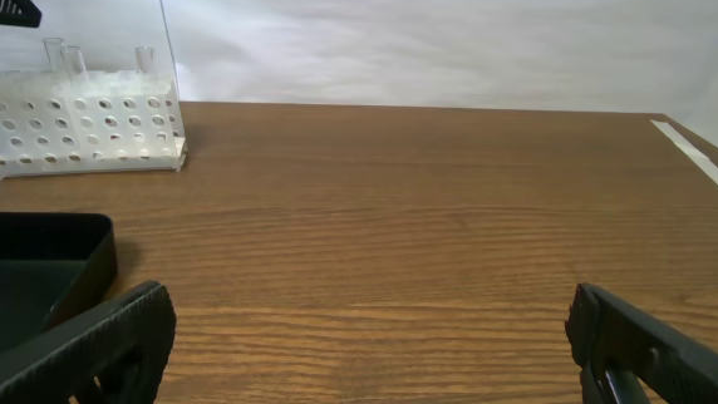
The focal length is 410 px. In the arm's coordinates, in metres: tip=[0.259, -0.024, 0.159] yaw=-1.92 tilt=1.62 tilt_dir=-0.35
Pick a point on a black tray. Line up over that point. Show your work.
Black tray: at (43, 266)
Where the gripper would land: below the image
Offset right in the image ≈ -0.259 m
Offset up in the image ≈ 0.153 m
Image right, in the arm's axes = (cos(yaw), sin(yaw)) = (cos(-1.92), sin(-1.92)) = (-0.342, -0.940)
Image up, in the arm's axes = (-sin(yaw), cos(yaw)) = (0.940, -0.342)
Move = offset right × image right + offset up × image up = -0.259 × (-0.342, -0.940) + 0.153 × (0.940, -0.342) = (0.232, 0.191) m
Target = tip + move = (0.259, -0.024) + (0.232, 0.191) = (0.491, 0.167) m
Distance to move = √(0.232² + 0.191²) = 0.301 m
Lined up before moving (within 0.02 m)? 0.301 ≥ 0.02, so no
